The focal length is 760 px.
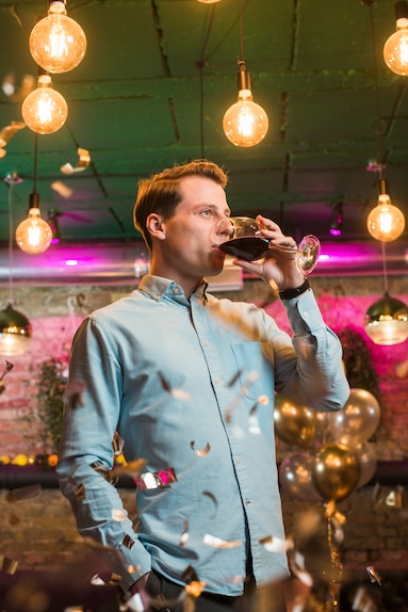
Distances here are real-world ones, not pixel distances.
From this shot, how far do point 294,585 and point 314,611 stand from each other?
5.02ft

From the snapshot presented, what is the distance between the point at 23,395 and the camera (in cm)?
630

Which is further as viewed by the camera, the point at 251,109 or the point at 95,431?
the point at 251,109

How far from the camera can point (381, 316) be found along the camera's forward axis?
468 centimetres

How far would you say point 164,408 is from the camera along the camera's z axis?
5.21 feet

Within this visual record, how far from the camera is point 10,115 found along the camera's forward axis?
4013mm

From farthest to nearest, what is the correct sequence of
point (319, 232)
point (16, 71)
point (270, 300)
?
point (319, 232) → point (16, 71) → point (270, 300)

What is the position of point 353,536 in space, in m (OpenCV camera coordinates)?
(1.15, 1.78, 5.91)

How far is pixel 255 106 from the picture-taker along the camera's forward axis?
105 inches

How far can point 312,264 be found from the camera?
1.91 meters

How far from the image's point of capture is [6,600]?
492cm

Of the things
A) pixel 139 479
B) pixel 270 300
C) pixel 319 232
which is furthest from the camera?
pixel 319 232

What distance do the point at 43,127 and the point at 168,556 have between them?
1.58 metres

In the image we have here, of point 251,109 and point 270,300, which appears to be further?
point 251,109

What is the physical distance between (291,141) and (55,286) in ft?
9.17

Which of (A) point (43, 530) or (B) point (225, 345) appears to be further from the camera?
(A) point (43, 530)

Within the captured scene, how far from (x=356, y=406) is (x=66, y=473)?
3.35 metres

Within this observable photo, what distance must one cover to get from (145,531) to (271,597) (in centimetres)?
28

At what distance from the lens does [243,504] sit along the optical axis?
1551 mm

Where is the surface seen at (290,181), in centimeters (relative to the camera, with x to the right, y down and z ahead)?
(56, -81, 498)

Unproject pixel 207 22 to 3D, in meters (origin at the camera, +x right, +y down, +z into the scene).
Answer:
(0.01, -1.19, 3.21)

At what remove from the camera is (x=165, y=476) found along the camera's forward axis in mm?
1541

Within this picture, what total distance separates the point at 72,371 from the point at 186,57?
7.28 feet
